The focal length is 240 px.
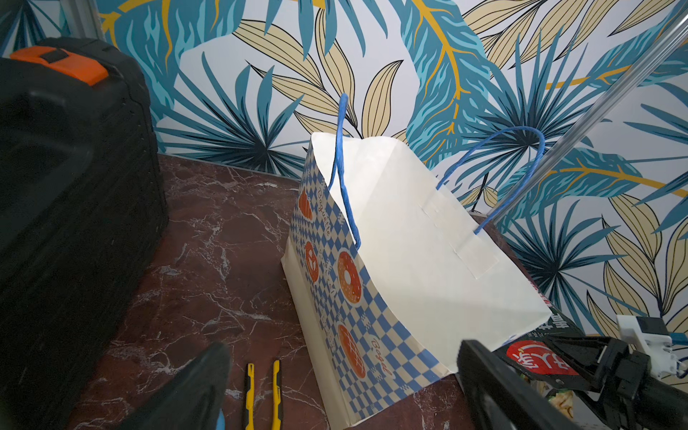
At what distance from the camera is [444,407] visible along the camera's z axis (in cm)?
41.5

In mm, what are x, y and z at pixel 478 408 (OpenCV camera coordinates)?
(47, 63, 83)

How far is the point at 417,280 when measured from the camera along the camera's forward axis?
0.38 meters

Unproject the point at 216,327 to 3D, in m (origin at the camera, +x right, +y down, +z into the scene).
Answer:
(-0.198, 0.166, 0.376)

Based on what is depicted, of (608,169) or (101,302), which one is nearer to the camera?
(101,302)

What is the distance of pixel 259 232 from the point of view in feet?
1.71

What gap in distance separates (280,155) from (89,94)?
0.45 meters

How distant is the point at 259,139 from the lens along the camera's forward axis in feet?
2.03

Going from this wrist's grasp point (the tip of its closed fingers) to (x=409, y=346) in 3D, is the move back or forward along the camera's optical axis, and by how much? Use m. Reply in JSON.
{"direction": "forward", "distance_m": 0.081}

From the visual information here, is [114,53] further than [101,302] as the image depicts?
No

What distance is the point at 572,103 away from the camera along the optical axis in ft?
2.30

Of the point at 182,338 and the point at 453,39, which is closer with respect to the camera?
the point at 182,338

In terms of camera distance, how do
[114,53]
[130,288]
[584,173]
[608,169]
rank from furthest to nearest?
1. [584,173]
2. [608,169]
3. [130,288]
4. [114,53]

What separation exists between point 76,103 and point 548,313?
0.46 meters

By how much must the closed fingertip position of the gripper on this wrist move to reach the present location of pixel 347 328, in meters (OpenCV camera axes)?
(0.003, 0.059, 0.152)

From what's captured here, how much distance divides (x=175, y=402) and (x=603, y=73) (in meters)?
1.03

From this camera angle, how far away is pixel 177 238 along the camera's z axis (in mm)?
448

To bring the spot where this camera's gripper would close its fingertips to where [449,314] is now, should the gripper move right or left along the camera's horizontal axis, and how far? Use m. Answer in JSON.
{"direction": "right", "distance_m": 0.145}

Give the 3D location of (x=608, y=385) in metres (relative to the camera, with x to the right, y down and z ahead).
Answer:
(0.341, 0.207, 0.308)

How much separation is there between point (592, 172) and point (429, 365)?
894mm

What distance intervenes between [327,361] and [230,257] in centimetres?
26.0

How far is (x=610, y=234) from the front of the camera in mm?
659

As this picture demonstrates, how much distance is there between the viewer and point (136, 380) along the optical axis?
0.31 meters

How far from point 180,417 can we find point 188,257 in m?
0.43

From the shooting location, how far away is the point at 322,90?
563 millimetres

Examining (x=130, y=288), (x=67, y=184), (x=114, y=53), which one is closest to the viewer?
(x=67, y=184)

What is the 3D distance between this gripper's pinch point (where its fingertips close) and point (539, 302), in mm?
247
